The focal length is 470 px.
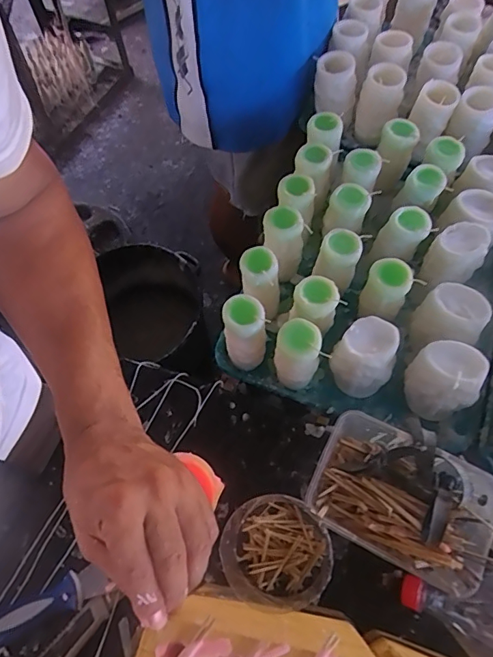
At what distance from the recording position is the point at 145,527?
0.962 ft

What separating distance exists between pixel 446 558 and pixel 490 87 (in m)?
0.731

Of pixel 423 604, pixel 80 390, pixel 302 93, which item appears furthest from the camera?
pixel 302 93

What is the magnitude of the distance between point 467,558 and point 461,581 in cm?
2.1

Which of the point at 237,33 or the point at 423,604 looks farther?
the point at 237,33

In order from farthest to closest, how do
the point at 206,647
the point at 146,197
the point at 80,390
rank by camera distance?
the point at 146,197 → the point at 80,390 → the point at 206,647

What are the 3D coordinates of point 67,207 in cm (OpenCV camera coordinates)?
(-15.3, -10.3, 39.9)

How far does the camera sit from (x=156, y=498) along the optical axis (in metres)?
0.296

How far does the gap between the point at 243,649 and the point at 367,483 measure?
217mm

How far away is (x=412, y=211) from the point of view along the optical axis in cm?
61.6

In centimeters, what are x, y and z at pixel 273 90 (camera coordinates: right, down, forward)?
(4.8, -42.6, 83.8)

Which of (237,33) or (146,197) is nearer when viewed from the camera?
(237,33)

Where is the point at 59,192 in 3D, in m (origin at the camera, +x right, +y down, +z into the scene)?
(-0.156, -0.113, 0.391)

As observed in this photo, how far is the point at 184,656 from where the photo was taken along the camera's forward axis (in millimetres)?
298

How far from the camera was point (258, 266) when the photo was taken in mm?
596

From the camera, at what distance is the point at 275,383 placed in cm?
62.8

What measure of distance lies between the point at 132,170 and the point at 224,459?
1618 mm

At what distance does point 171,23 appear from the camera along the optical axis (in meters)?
0.687

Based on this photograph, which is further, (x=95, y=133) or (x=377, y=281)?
(x=95, y=133)

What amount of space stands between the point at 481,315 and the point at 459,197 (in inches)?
7.47

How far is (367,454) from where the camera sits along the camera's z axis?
1.656 ft

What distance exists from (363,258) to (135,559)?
577 millimetres

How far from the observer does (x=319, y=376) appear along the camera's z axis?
0.636 m
